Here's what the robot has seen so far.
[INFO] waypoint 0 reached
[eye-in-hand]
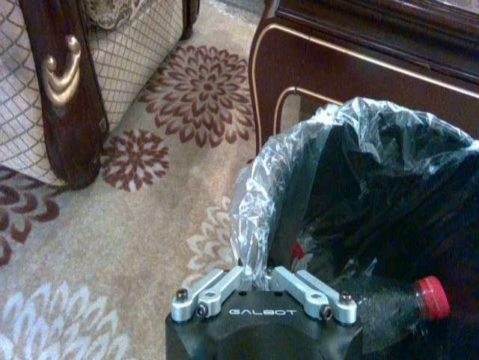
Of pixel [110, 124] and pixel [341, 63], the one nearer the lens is pixel [341, 63].
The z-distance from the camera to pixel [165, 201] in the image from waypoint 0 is 28.7 inches.
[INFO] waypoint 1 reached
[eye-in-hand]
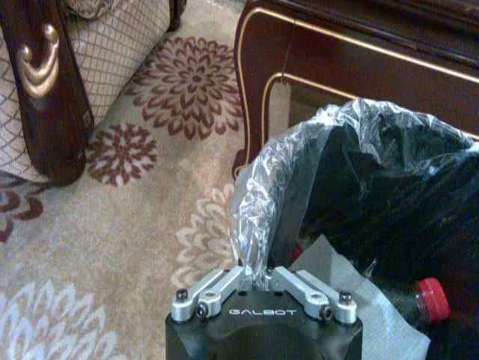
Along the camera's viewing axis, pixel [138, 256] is 24.3 inches out.
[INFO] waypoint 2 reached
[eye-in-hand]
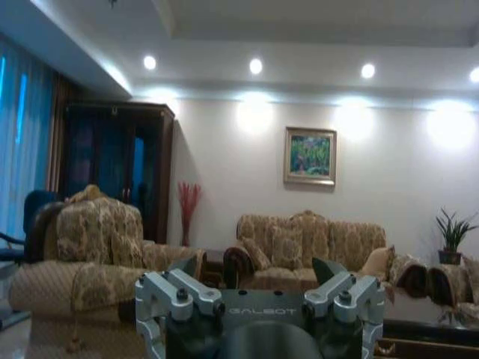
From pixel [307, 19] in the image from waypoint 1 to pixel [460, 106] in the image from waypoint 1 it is 14.4 inches.
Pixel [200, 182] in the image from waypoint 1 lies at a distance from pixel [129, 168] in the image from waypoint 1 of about 8.7 inches.
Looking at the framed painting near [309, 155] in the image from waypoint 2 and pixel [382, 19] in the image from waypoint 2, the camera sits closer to pixel [382, 19] in the image from waypoint 2.
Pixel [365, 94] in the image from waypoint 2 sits 147.7 inches from the camera.
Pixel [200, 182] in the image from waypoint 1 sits 30.2 inches from the camera.
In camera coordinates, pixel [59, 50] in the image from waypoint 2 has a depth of 116.3 inches.
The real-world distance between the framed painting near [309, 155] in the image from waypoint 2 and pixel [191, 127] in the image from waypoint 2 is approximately 74.4 inches.
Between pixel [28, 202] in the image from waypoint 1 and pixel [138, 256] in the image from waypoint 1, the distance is 12.6 inches.
